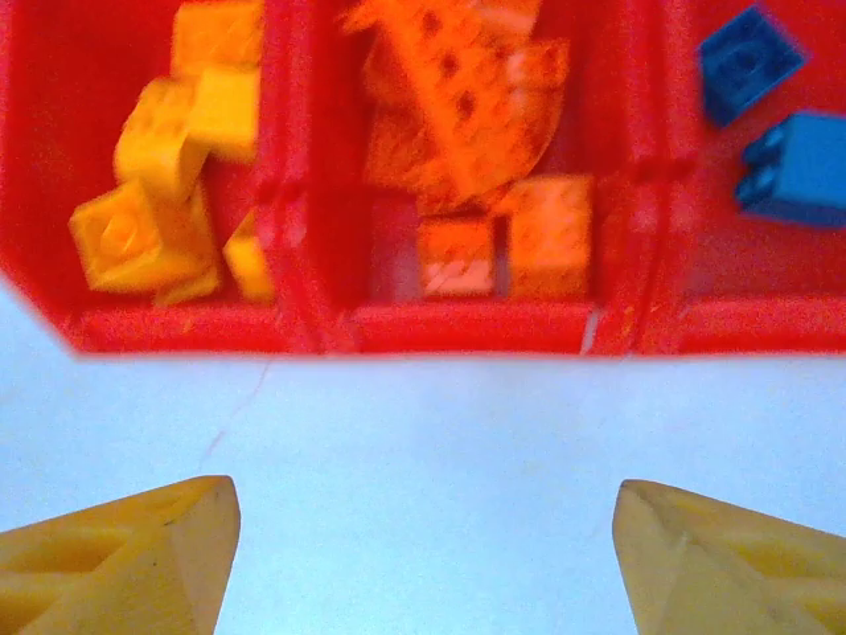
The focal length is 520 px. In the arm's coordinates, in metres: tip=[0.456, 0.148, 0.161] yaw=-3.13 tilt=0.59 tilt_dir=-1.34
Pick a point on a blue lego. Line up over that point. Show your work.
Blue lego: pixel (747, 58)
Spot straight below the gripper: (472, 426)
Error right in the picture ≈ 0.114 m
Error up in the picture ≈ 0.151 m
Picture right, in the arm's axes = (cos(yaw), sin(yaw)) = (cos(-3.13), sin(-3.13)) = (-1.000, -0.012)
Picture up, in the arm's axes = (-sin(yaw), cos(yaw)) = (0.012, -1.000)
Move = error right × picture right + error up × picture up = 0.114 × (-1.000, -0.012) + 0.151 × (0.012, -1.000) = (-0.112, -0.152) m
Goal = tip + move = (0.456, 0.148) + (-0.112, -0.152) = (0.344, -0.004) m
Length of the move = √((-0.112)² + (-0.152)²) = 0.189 m
Lined up already (within 0.02 m)? 0.189 ≥ 0.02, so no
